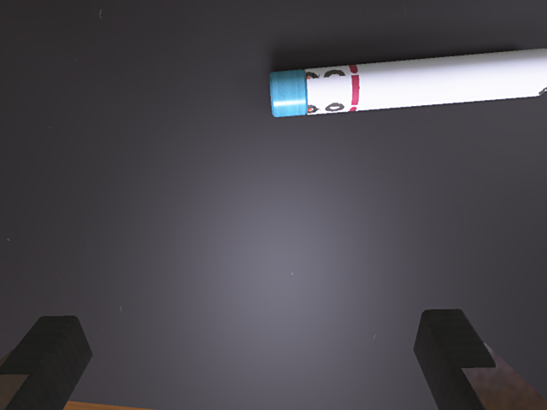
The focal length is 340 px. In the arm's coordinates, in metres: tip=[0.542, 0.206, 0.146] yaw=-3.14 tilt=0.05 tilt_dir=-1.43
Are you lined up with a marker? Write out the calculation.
Marker: at (409, 83)
Going straight down, the gripper lands at: (264, 189)
Offset right in the picture: about 0.060 m
Offset up in the picture: about 0.051 m
Picture right, in the arm's axes = (cos(yaw), sin(yaw)) = (cos(-3.14), sin(-3.14)) = (-1.000, -0.002)
Picture up, in the arm's axes = (-sin(yaw), cos(yaw)) = (0.002, -1.000)
Move = offset right * picture right + offset up * picture up = 0.060 * (-1.000, -0.002) + 0.051 * (0.002, -1.000) = (-0.060, -0.051) m
New position = tip + move = (0.542, 0.206) + (-0.060, -0.051) = (0.482, 0.155) m
Distance to move = sqrt((-0.060)^2 + (-0.051)^2) = 0.079 m
Lined up (within 0.02 m)? 0.079 >= 0.02, so no
